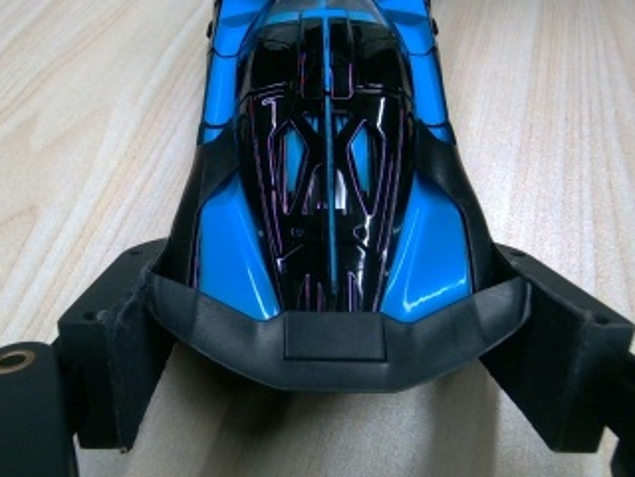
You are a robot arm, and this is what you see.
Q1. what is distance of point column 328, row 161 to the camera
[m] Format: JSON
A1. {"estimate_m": 0.081}

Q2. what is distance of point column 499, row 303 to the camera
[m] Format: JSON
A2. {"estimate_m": 0.072}

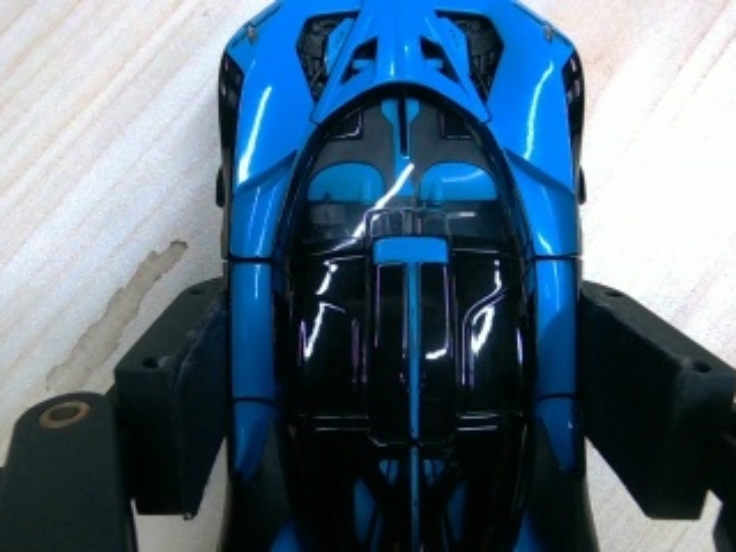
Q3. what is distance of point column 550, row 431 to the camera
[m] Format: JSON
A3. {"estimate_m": 0.077}

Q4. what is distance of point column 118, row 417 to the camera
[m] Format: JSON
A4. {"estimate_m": 0.062}

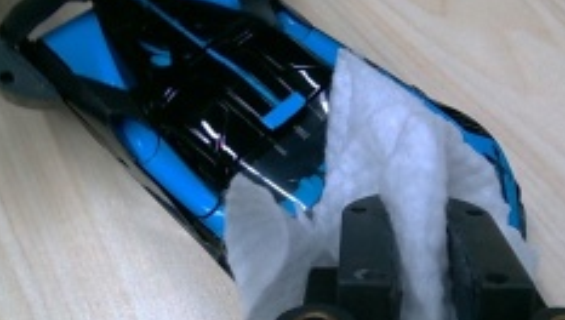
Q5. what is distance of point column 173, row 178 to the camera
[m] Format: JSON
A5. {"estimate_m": 0.134}

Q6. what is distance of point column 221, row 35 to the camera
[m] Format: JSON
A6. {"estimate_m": 0.154}

